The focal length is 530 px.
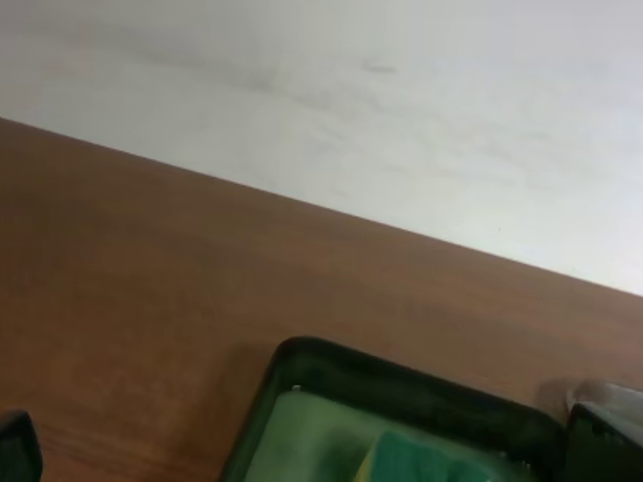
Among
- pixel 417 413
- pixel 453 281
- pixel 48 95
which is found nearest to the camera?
pixel 417 413

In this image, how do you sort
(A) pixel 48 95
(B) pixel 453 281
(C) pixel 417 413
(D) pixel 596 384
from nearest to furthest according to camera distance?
(C) pixel 417 413 → (D) pixel 596 384 → (B) pixel 453 281 → (A) pixel 48 95

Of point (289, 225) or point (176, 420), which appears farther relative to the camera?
point (289, 225)

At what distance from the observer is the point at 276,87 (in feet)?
1.914

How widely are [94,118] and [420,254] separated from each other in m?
0.415

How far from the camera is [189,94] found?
60.0 centimetres

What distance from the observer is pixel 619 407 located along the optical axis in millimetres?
421

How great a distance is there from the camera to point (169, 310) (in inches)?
15.76

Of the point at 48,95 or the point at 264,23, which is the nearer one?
the point at 264,23

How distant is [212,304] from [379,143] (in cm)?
27.9

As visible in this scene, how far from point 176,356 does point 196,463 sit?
0.289ft

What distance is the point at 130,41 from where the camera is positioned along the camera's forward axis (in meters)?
0.585

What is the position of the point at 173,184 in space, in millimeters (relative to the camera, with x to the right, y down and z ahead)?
(-167, -64, 596)

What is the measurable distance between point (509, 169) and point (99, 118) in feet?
1.563

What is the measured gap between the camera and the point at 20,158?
564 mm

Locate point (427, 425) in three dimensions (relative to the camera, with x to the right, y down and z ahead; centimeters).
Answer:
(6.9, 12.0, 34.6)

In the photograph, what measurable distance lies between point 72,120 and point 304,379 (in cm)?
47.0

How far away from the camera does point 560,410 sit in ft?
1.327

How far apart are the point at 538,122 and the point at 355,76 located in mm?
197

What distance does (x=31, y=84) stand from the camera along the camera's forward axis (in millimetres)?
623

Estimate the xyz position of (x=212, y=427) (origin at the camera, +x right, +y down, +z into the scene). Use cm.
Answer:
(-6.5, 11.1, 31.3)

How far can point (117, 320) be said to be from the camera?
1.236ft

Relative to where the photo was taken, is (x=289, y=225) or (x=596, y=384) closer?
(x=596, y=384)
